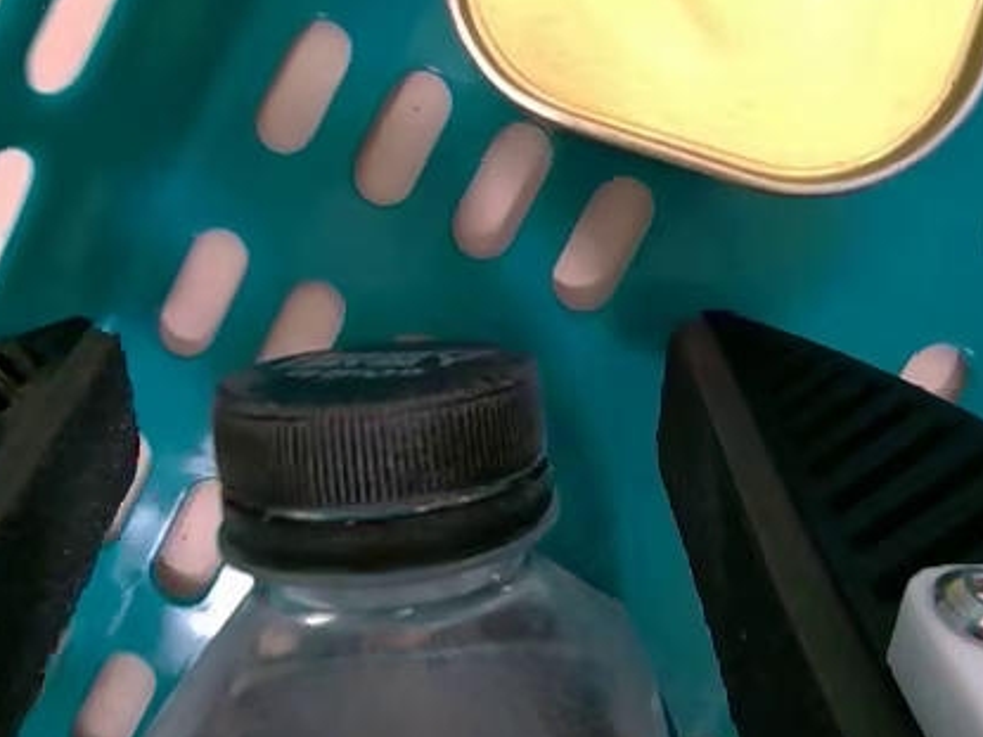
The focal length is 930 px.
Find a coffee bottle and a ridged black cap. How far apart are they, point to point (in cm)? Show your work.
Coffee bottle: pixel (403, 728), depth: about 9.3 cm
Ridged black cap: pixel (380, 444), depth: about 9.4 cm
Difference in the image plane: about 2.9 cm
Depth difference = 9.4 - 9.3 = 0.1 cm
Distance = sqrt(difference in the image plane^2 + depth difference^2) = sqrt(2.9^2 + 0.1^2) = 2.9 cm
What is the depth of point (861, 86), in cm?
9.4
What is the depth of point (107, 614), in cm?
15.5
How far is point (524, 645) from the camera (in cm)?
10.1
